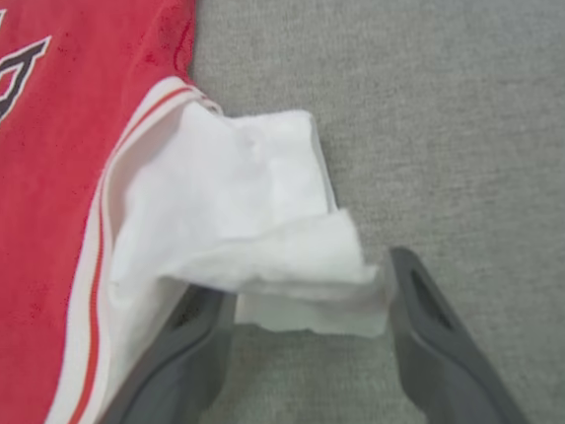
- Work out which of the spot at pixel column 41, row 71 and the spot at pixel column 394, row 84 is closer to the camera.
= spot at pixel column 394, row 84
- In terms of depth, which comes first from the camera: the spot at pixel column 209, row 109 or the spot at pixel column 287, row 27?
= spot at pixel column 209, row 109
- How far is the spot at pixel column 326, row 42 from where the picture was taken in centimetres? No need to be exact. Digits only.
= 18
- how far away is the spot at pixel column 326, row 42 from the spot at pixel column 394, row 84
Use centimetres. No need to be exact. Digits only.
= 3
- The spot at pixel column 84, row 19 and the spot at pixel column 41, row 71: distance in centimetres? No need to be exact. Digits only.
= 3
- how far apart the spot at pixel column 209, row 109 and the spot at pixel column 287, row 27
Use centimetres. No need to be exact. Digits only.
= 5
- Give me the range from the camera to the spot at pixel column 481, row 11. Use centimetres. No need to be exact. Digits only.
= 17
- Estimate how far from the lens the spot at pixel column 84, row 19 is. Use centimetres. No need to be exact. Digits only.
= 21
